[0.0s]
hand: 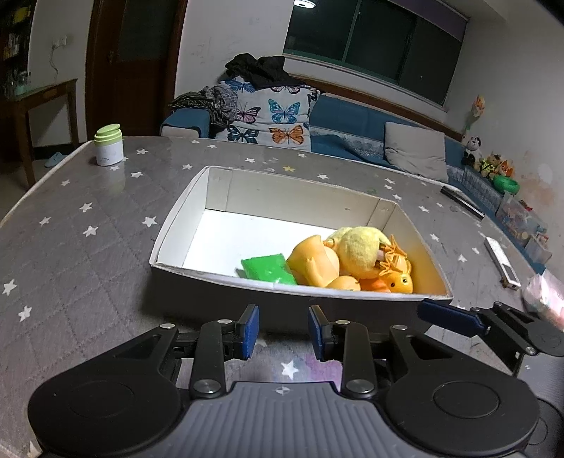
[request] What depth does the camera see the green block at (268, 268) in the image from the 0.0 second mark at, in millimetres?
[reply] 265 millimetres
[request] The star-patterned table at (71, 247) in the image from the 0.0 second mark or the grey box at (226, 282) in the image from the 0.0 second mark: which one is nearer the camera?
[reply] the grey box
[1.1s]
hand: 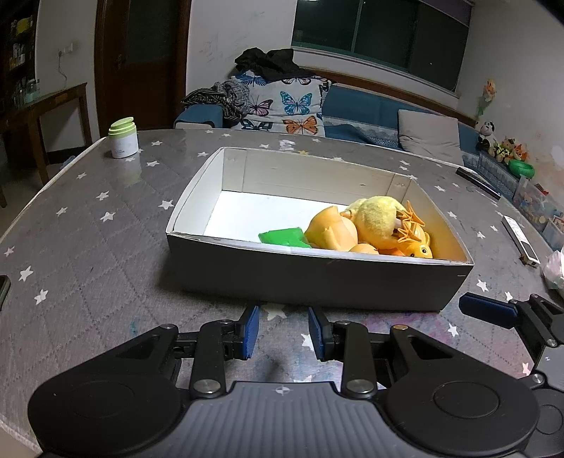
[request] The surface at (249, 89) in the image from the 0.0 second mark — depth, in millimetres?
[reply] 1435 millimetres
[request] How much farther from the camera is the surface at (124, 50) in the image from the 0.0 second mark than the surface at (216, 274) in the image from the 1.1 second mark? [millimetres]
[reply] 1238 millimetres
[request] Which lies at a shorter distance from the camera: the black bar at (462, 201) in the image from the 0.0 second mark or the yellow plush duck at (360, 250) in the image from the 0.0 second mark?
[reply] the yellow plush duck
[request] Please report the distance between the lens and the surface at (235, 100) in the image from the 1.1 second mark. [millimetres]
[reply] 1375 millimetres
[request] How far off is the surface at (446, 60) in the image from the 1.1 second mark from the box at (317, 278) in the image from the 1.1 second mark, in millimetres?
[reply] 3360 millimetres
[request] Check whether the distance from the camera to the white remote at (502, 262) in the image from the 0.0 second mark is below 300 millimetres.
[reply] no
